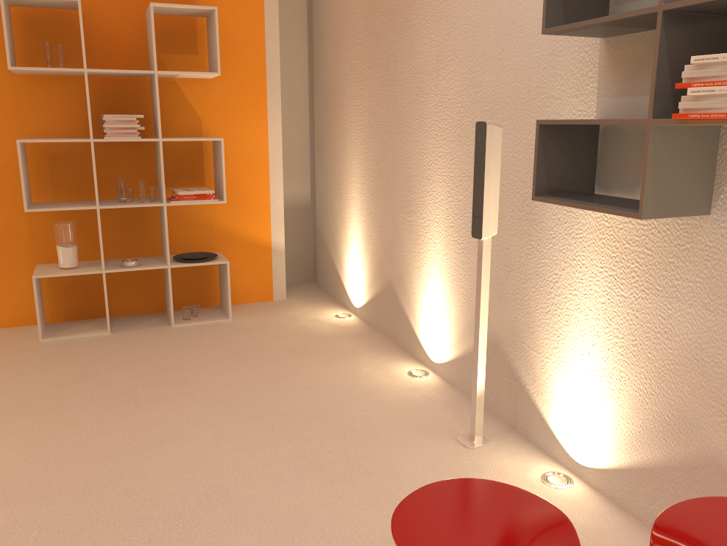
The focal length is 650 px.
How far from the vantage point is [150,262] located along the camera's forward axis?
428cm

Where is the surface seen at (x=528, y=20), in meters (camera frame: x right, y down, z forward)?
(0.64, -0.98, 2.53)

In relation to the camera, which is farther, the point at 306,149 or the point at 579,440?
the point at 306,149

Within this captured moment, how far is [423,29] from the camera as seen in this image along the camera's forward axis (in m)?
3.32

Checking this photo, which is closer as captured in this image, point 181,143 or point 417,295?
point 417,295

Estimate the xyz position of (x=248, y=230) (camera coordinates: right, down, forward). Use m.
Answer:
(-0.84, -0.31, 4.75)

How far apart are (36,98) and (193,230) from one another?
1272 millimetres

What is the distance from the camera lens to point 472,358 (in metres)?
3.14

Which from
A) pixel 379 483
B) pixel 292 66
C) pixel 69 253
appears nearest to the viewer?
pixel 379 483

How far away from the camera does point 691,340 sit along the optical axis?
195cm

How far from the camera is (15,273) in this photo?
4.23 metres

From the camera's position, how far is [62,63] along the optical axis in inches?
150

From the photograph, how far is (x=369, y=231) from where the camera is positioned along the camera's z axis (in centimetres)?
421

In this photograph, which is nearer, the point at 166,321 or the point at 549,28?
the point at 549,28

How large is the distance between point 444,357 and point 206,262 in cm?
178

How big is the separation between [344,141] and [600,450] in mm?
2813

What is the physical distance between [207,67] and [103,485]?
295cm

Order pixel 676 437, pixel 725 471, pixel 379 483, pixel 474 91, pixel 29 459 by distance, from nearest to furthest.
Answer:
pixel 725 471 → pixel 676 437 → pixel 379 483 → pixel 29 459 → pixel 474 91

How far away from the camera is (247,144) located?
15.2ft

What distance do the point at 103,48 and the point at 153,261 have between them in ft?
4.56

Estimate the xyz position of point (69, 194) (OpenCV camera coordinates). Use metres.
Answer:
(-1.92, -0.51, 4.25)

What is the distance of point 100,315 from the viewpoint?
14.7 feet

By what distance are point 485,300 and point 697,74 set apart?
4.11 feet
